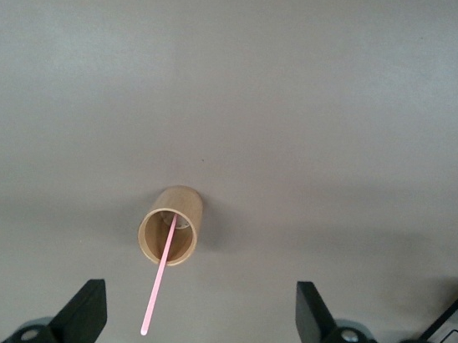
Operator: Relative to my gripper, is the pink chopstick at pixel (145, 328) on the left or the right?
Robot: left
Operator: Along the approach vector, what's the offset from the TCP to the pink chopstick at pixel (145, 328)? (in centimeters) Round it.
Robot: 19
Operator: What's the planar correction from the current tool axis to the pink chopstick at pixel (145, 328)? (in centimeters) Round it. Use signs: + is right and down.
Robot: (-8, 14)
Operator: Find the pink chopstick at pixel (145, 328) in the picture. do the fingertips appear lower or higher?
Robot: higher
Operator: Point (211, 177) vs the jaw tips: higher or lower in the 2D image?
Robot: higher
